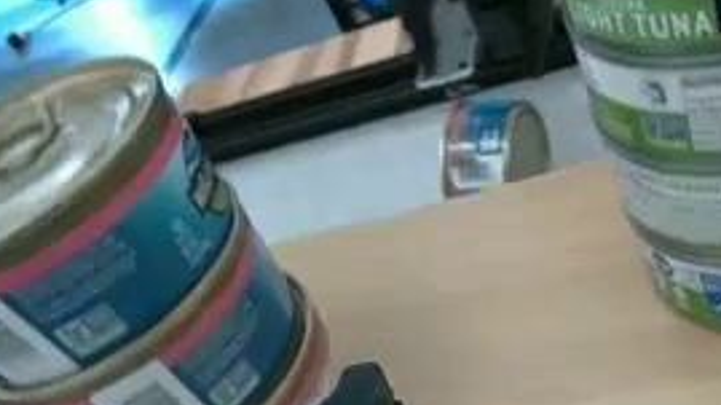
What's the camera's distance to the point at [623, 282]?
[a] 283 millimetres
[b] 533 millimetres
[c] 150 millimetres
[a]
how far away is the point at [344, 341] from the camera in this shot
[a] 323 millimetres
[b] 681 millimetres
[a]
Which object lies further away from the lens, the point at [711, 301] or the point at [392, 57]?
[a] the point at [711, 301]
[b] the point at [392, 57]
[b]
Is the point at [92, 392] in excess of 360 millimetres from the lens?
[a] Yes
[b] No
[b]
I'd like to know the distance between the point at [344, 341] and the point at [623, 282].
[a] 105 millimetres
[b] 55 millimetres
[a]
Quick one: depth of the point at [698, 282]?
[a] 716 millimetres
[b] 238 millimetres
[c] 413 millimetres
[b]
